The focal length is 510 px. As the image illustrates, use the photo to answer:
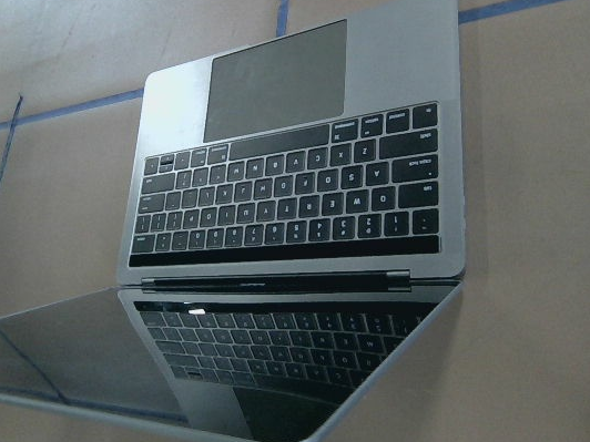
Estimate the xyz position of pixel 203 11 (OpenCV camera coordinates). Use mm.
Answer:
(-92, -212, 512)

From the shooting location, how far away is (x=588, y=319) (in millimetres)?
280

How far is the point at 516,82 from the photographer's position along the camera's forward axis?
33.3 cm

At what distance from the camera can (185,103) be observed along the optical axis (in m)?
0.476

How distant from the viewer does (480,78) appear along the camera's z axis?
0.345 m

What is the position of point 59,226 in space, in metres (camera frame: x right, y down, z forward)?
(-0.249, 0.006, 0.537)

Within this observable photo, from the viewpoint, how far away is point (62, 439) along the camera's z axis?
0.453 m

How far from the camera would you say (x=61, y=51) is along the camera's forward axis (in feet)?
2.068

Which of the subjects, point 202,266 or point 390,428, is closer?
point 390,428

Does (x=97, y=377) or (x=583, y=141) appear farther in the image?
(x=583, y=141)

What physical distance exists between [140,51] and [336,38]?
0.814 ft

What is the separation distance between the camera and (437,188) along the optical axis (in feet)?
1.086

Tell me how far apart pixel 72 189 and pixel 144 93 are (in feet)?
0.438

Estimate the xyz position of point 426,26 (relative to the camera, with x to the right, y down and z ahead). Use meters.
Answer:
(0.094, -0.140, 0.368)

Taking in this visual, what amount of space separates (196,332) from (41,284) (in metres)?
0.347

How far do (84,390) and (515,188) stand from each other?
0.261m

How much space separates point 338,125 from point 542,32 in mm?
146

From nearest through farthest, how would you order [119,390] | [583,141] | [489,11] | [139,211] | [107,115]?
[119,390] → [583,141] → [489,11] → [139,211] → [107,115]

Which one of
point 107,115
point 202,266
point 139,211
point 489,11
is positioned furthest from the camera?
point 107,115

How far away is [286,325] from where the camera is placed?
252 mm

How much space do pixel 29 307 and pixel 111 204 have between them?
144mm

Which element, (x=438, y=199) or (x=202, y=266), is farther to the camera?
(x=202, y=266)

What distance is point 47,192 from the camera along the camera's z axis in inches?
22.28
